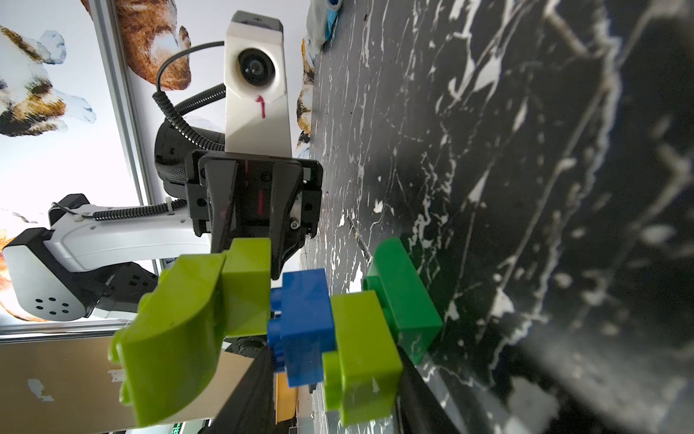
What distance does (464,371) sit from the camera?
0.234 ft

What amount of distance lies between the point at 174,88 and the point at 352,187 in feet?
2.080

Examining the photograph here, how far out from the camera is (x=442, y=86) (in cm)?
8.6

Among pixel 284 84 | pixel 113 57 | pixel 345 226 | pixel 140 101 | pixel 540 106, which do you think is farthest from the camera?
pixel 140 101

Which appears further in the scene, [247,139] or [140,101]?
[140,101]

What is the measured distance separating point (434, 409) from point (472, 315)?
0.025 m

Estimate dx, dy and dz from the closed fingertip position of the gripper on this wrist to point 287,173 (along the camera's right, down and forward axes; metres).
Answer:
(-0.033, -0.079, 0.064)

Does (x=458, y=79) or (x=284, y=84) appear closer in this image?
(x=458, y=79)

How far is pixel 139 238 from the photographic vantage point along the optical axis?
261mm

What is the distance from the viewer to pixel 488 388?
0.063 m

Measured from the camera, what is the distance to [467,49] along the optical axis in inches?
2.95

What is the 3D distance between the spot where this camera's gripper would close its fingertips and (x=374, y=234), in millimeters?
71

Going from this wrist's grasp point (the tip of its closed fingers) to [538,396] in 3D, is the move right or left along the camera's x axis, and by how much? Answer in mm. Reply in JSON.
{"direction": "right", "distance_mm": 41}

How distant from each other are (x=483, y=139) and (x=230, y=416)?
96 mm

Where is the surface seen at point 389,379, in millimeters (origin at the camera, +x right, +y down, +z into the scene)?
(15, 43, 71)

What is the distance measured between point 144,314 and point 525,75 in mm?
120

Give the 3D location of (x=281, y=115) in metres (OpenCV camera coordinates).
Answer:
(-0.037, -0.065, 0.162)

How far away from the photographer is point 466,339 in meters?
0.071

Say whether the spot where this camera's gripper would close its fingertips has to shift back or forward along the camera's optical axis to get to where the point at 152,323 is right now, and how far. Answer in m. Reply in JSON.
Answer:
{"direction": "back", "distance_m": 0.023}

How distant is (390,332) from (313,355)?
0.026m

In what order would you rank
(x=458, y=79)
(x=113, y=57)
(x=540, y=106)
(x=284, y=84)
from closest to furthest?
1. (x=540, y=106)
2. (x=458, y=79)
3. (x=284, y=84)
4. (x=113, y=57)

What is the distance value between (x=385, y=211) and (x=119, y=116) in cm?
74.2

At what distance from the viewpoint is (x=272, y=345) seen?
8.3 centimetres

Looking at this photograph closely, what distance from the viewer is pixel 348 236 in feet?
0.665

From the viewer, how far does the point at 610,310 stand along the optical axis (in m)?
0.041

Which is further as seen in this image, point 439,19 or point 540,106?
point 439,19

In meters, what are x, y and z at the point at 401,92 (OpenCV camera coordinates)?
(0.031, -0.057, 0.117)
